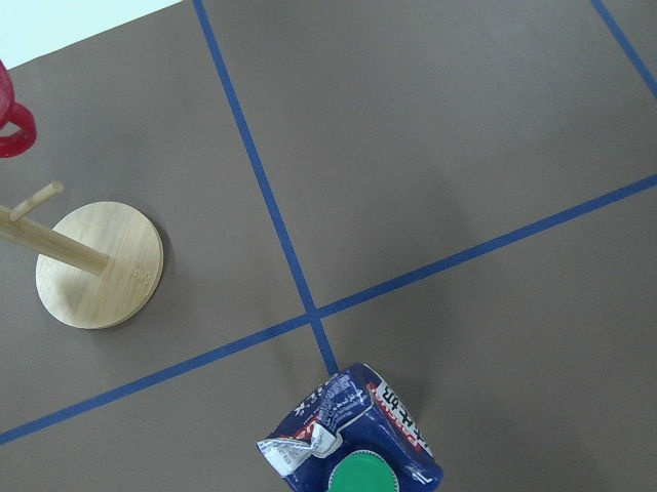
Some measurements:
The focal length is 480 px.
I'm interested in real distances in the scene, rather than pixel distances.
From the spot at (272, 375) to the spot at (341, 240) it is 141mm.
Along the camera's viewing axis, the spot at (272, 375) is 433mm out.
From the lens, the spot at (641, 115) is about 465mm away.
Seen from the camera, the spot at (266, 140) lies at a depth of 494mm.
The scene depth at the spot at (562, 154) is 462mm.
